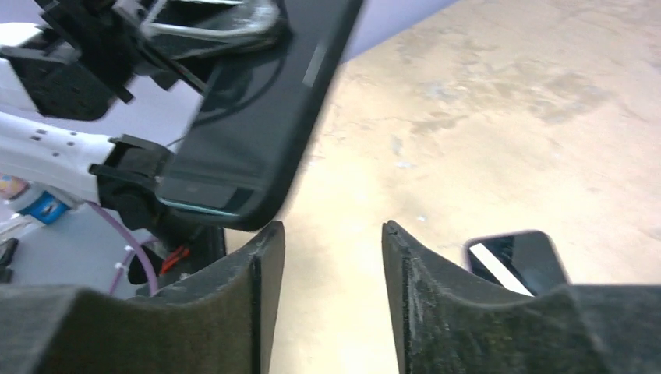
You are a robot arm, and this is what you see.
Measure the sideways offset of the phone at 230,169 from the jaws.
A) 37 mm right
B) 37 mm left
B
